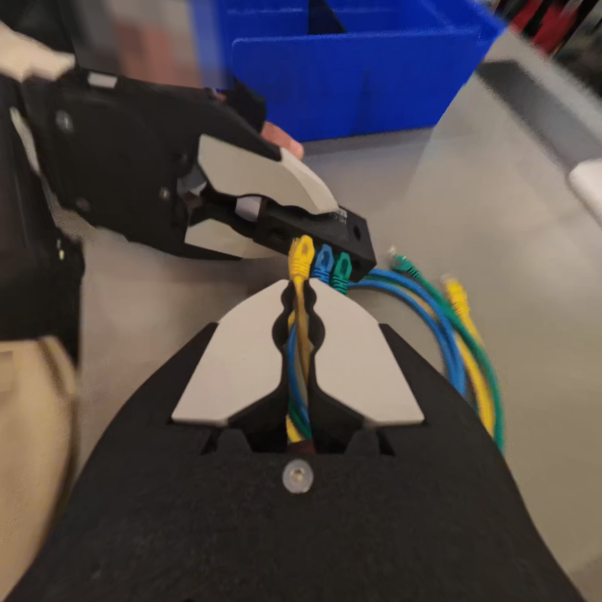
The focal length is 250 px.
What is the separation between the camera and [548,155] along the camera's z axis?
352mm

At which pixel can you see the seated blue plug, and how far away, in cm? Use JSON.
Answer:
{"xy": [322, 262], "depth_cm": 15.6}

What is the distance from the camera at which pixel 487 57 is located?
0.45 meters

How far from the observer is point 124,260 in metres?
0.23

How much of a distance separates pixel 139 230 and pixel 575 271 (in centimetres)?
41.3

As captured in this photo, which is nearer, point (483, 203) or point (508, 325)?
point (508, 325)

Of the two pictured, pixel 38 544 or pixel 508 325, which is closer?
pixel 38 544

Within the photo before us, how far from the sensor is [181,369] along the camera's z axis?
0.08 m

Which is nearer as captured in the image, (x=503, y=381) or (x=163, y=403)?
(x=163, y=403)

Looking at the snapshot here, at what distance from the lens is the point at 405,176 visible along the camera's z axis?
309 mm

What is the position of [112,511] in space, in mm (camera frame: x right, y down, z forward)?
(-36, 40, 47)

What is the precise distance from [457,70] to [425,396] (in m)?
0.38

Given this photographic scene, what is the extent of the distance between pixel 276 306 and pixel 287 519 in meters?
0.07

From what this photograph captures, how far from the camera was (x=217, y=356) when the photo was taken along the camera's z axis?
8.1 cm

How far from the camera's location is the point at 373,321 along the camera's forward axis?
9.7 cm

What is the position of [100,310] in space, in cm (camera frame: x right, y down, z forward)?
(-16.5, 0.8, 20.7)

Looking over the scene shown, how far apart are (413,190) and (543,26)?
2578mm

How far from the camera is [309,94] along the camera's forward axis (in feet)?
0.86
